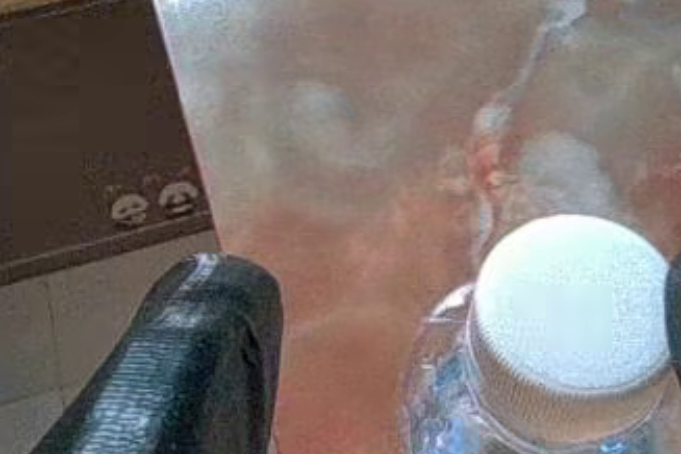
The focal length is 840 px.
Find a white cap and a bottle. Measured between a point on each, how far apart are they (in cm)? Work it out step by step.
White cap: pixel (567, 330), depth ≈ 10.4 cm
Bottle: pixel (540, 423), depth ≈ 11.0 cm
Gap across the image ≈ 1.3 cm
Depth gap = 11.0 - 10.4 = 0.6 cm
Straight-line distance = √(gap across the image² + depth gap²) = √(1.3² + 0.6²) = 1.4 cm
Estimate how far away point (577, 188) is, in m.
0.278
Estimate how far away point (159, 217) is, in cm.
112.7
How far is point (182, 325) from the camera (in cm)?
7.9
